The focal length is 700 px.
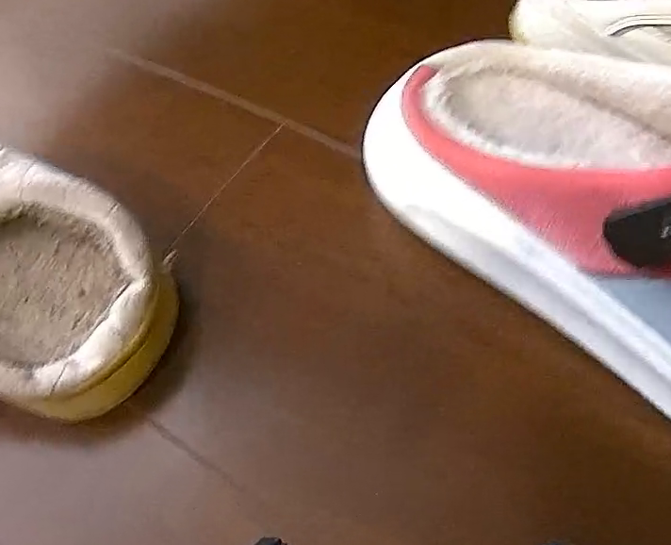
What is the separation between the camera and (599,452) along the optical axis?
22.4 centimetres

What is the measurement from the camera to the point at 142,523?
0.228 m

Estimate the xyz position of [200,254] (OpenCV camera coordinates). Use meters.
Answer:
(-0.055, -0.008, 0.282)

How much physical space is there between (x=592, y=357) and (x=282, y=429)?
115 mm

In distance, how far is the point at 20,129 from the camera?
0.343 m

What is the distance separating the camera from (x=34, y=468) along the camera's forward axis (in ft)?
0.796

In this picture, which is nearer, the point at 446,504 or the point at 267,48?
the point at 446,504

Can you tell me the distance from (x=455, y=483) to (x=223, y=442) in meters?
0.082

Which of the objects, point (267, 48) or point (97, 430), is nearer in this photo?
point (97, 430)

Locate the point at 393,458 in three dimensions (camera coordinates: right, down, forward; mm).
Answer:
(19, 63, 230)

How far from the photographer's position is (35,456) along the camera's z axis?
0.245 meters

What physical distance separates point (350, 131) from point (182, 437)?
5.95 inches

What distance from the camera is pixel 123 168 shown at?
0.315 m

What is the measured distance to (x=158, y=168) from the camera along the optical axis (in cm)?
31.2

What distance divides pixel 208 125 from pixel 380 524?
0.198 metres

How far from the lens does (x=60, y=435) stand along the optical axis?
0.814ft

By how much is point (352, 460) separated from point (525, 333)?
0.078 metres

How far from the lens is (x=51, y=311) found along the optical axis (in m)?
0.249

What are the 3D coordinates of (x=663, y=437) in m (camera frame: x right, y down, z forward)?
(0.116, 0.056, 0.224)

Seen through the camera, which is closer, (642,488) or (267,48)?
(642,488)
